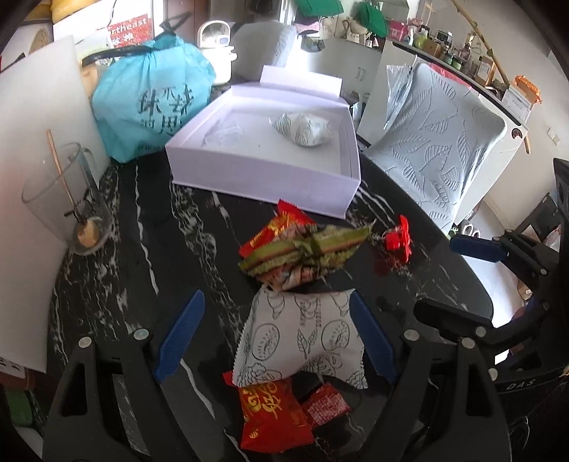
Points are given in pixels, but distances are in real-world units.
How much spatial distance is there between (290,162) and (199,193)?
13.2cm

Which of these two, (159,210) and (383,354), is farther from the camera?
(159,210)

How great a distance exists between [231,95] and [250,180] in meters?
0.24

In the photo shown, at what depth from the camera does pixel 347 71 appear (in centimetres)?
176.7

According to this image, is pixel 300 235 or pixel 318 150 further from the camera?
pixel 318 150

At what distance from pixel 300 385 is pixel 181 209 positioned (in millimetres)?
224

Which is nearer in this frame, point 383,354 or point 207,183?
point 383,354

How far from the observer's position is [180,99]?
23.4 cm

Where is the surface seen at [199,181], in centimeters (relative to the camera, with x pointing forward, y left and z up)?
(25.1, 9.5, 5.7)

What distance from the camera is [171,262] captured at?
201mm

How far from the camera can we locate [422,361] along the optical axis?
2.07 inches

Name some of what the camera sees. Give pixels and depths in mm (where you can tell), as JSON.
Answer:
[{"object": "white board", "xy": [36, 117]}, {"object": "teal bag", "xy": [149, 100], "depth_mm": 207}, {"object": "grey leaf-patterned chair", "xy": [437, 149], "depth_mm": 637}, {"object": "stick", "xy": [60, 168]}, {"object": "white open box", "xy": [270, 178], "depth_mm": 228}, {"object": "white patterned packet", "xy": [302, 341], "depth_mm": 130}]

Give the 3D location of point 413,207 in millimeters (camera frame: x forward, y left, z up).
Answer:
(286, -208, 31)

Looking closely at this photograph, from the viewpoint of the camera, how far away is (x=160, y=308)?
6.77 inches

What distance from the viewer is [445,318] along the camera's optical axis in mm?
90

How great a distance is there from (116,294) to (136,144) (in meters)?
0.21

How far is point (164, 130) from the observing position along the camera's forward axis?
0.25 metres

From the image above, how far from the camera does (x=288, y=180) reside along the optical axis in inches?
8.88
